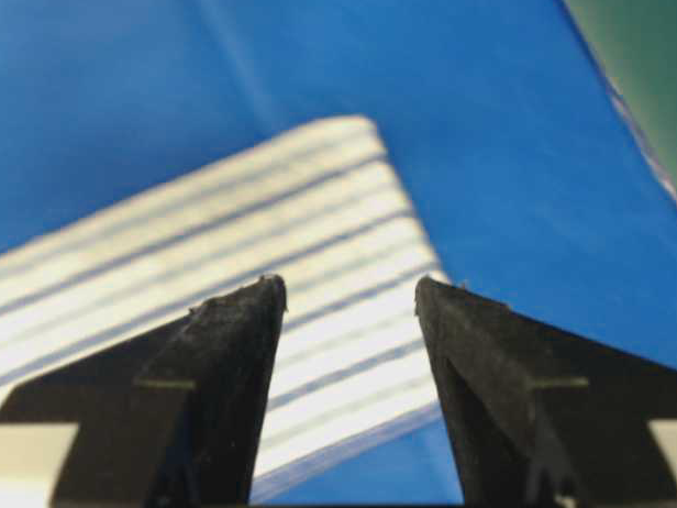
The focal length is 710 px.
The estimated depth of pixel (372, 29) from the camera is 35 cm.
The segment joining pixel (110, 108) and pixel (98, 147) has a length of 2 cm.
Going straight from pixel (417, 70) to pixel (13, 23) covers 19 cm.
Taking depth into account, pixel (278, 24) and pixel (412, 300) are 15 cm apart.
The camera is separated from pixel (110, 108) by 33 cm.
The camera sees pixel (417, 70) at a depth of 35 cm.
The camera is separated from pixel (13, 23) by 33 cm.
